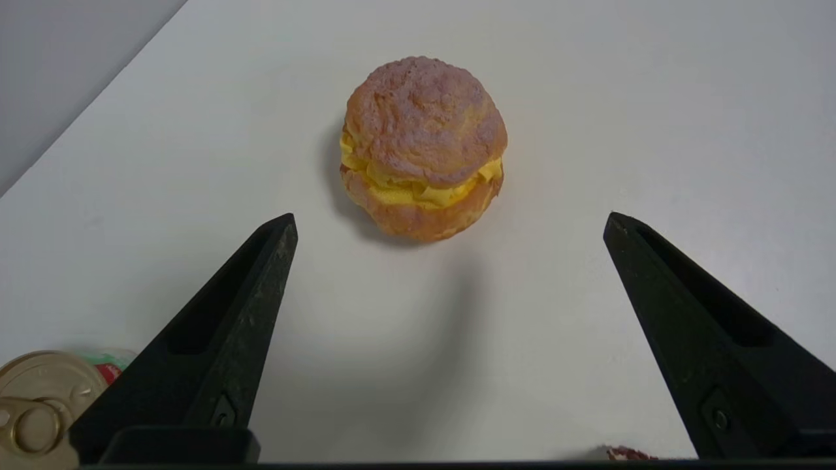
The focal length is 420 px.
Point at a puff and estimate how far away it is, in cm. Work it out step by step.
Location: (423, 147)
Edges: (414, 240), (431, 58)
Span in the image = sqrt((431 - 414)^2 + (240 - 58)^2) = 183 px
True span ≈ 7.6 cm
Depth = focal length * true span / span in the image = 420 * 7.6 / 183 = 17.4 cm
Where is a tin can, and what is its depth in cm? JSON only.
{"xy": [40, 407], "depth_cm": 18.4}
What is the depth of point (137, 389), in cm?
6.7
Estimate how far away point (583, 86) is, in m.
0.22
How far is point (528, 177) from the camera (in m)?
0.21
